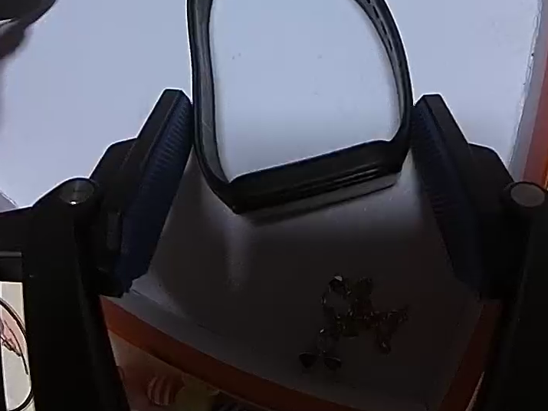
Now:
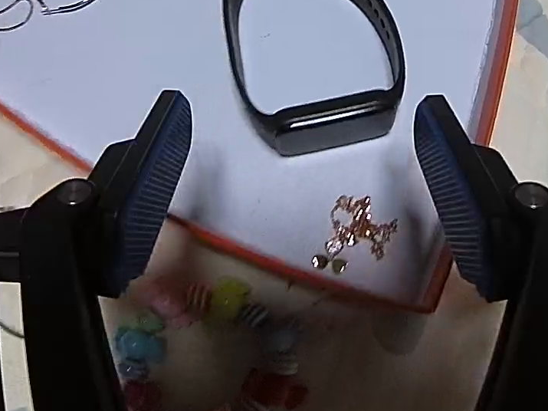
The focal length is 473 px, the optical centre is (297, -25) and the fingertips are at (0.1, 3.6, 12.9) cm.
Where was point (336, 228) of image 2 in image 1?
[329, 317]
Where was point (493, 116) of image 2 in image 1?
out of view
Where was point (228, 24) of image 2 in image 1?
[195, 36]
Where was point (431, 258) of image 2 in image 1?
[448, 360]
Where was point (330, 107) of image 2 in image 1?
[317, 166]
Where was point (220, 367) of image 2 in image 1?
out of view
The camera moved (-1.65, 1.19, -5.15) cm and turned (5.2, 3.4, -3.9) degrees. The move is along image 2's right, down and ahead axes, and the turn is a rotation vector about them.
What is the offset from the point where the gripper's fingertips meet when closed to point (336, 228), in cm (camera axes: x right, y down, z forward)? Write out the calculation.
Match in image 1: (329, 317)
Lens distortion: too large to triangulate
Depth ≈ 14.2 cm
Right of the camera ≈ 1.3 cm
Down from the camera ≈ 8.5 cm
Offset = (right, down, depth) - fingertips = (1.3, 8.5, 14.2) - (0.1, 3.6, 12.9) = (1.2, 4.9, 1.3) cm
Would the fingertips close on that exact spot? no
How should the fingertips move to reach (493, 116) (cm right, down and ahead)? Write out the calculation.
Match in image 1: out of view, so can't triangulate
Depth ≈ 13.5 cm
Right of the camera ≈ 6.2 cm
Down from the camera ≈ 4.5 cm
Offset = (right, down, depth) - fingertips = (6.2, 4.5, 13.5) - (0.1, 3.6, 12.9) = (6.1, 0.9, 0.6) cm
Would the fingertips close on that exact spot? no
